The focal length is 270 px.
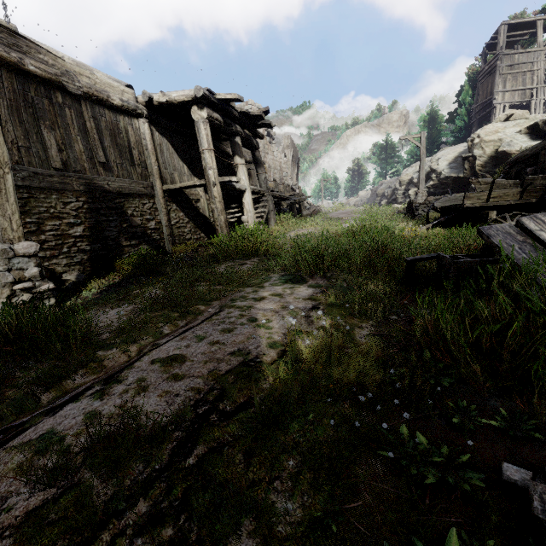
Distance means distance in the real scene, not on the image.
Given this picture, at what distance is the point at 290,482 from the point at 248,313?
2112 millimetres

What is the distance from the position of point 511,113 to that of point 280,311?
2253cm

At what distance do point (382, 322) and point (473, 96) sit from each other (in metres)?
42.5

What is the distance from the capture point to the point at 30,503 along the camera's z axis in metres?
1.33

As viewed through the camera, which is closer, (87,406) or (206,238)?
(87,406)

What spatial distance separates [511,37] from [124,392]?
119 feet

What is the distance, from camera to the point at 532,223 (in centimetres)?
327

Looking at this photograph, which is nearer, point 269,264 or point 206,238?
point 269,264

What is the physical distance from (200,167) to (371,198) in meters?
38.7

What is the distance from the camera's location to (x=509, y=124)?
56.0 ft

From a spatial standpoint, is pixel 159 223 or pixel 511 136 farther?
pixel 511 136

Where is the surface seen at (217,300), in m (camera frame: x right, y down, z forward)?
(-0.81, 0.41, 4.00)

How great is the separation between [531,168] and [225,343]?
14.2m

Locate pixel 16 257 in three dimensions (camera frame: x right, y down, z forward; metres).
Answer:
(-3.93, -0.24, 4.18)

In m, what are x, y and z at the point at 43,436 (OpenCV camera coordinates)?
(-1.49, 1.06, 1.77)

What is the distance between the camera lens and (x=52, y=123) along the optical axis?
639 cm

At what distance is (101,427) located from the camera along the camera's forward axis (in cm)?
177

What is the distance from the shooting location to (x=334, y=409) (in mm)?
1810

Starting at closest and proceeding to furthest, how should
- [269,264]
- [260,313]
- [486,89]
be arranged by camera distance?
[260,313] < [269,264] < [486,89]

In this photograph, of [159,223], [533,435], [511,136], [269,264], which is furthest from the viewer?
[511,136]

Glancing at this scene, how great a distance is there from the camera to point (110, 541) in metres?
1.13

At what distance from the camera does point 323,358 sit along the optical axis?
213 cm

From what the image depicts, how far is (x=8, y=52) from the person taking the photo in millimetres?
5637
